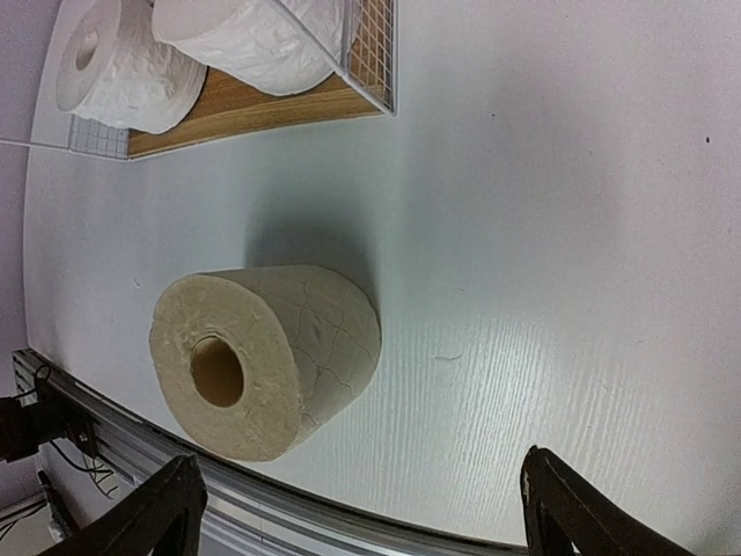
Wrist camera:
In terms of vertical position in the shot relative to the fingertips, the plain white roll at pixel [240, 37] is further up.
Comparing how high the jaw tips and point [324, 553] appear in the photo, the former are higher.
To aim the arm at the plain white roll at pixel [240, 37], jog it 6.7 centimetres to the left and 12.6 centimetres up.
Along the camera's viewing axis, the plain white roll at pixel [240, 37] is 19.0 centimetres out.
